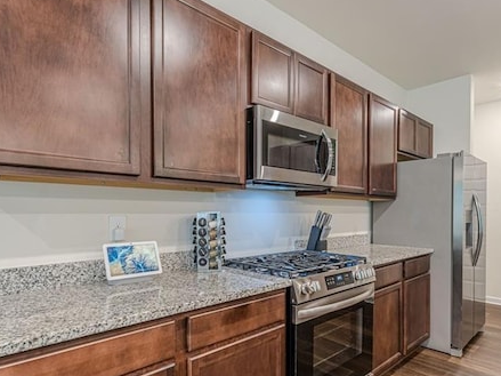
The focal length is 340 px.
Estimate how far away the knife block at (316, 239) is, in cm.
271.1
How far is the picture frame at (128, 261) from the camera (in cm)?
164.9
